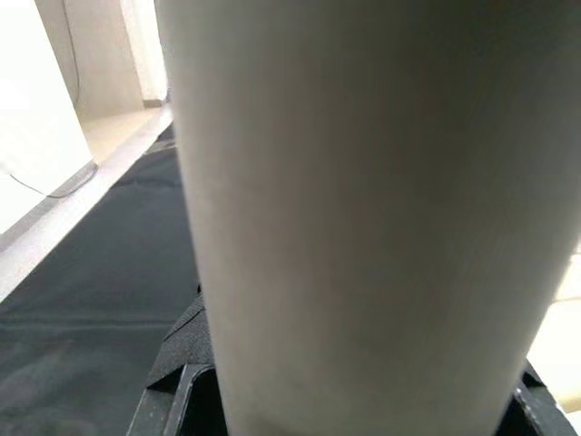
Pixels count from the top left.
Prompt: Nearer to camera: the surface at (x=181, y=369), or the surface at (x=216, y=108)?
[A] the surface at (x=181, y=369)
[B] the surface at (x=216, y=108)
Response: [B]

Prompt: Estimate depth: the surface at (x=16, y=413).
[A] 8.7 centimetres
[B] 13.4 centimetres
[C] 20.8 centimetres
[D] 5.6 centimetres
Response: [C]

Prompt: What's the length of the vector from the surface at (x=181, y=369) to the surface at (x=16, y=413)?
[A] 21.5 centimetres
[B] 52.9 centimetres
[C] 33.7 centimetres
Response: [A]

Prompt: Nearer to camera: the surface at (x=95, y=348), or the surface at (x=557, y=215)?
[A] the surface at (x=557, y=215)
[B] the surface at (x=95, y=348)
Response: [A]

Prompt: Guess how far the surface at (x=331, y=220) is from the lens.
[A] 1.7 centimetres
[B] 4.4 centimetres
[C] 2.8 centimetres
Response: [B]

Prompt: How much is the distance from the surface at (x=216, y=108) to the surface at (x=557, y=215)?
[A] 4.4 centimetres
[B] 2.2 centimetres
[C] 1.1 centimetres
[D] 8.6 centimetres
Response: [A]

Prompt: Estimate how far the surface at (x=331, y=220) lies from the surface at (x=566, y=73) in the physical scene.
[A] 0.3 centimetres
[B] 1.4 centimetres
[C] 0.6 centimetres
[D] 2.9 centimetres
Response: [D]

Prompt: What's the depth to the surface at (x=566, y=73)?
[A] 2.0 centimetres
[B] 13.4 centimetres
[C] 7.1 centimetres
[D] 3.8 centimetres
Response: [D]

